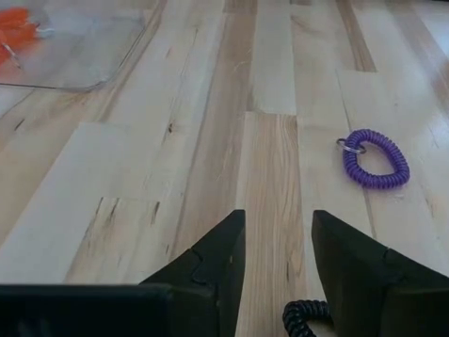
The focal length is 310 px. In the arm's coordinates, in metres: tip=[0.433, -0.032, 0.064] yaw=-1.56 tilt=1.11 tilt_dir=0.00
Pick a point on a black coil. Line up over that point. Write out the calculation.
Black coil: pixel (302, 310)
Where the gripper would land: (271, 301)
Gap right in the picture ≈ 0.014 m
Gap up in the picture ≈ -0.007 m
Picture right, in the arm's axes = (cos(yaw), sin(yaw)) = (cos(-1.56), sin(-1.56)) = (0.011, -1.000)
Picture up, in the arm's axes = (-sin(yaw), cos(yaw)) = (1.000, 0.011)
Move = gap right * picture right + gap up * picture up = 0.014 * (0.011, -1.000) + (-0.007) * (1.000, 0.011) = (-0.007, -0.014) m
Target = tip + move = (0.433, -0.032) + (-0.007, -0.014) = (0.426, -0.046) m
Length of the move = sqrt((-0.007)^2 + (-0.014)^2) = 0.016 m
Lined up before the move (within 0.02 m)? 0.016 < 0.02, so yes
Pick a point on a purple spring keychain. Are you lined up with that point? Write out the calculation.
Purple spring keychain: pixel (386, 182)
Where the gripper would land: (271, 301)
Gap right in the picture ≈ 0.082 m
Gap up in the picture ≈ 0.078 m
Picture right, in the arm's axes = (cos(yaw), sin(yaw)) = (cos(-1.56), sin(-1.56)) = (0.011, -1.000)
Picture up, in the arm's axes = (-sin(yaw), cos(yaw)) = (1.000, 0.011)
Move = gap right * picture right + gap up * picture up = 0.082 * (0.011, -1.000) + 0.078 * (1.000, 0.011) = (0.079, -0.081) m
Target = tip + move = (0.433, -0.032) + (0.079, -0.081) = (0.512, -0.113) m
Length of the move = sqrt(0.079^2 + (-0.081)^2) = 0.113 m
Lined up (within 0.02 m)? 0.113 >= 0.02, so no
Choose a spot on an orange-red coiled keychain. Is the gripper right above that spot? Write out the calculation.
Orange-red coiled keychain: pixel (3, 33)
Where the gripper would land: (271, 301)
Gap right in the picture ≈ -0.252 m
Gap up in the picture ≈ 0.240 m
Picture right, in the arm's axes = (cos(yaw), sin(yaw)) = (cos(-1.56), sin(-1.56)) = (0.011, -1.000)
Picture up, in the arm's axes = (-sin(yaw), cos(yaw)) = (1.000, 0.011)
Move = gap right * picture right + gap up * picture up = -0.252 * (0.011, -1.000) + 0.240 * (1.000, 0.011) = (0.237, 0.255) m
Target = tip + move = (0.433, -0.032) + (0.237, 0.255) = (0.670, 0.223) m
Length of the move = sqrt(0.237^2 + 0.255^2) = 0.348 m
Lined up (within 0.02 m)? 0.348 >= 0.02, so no
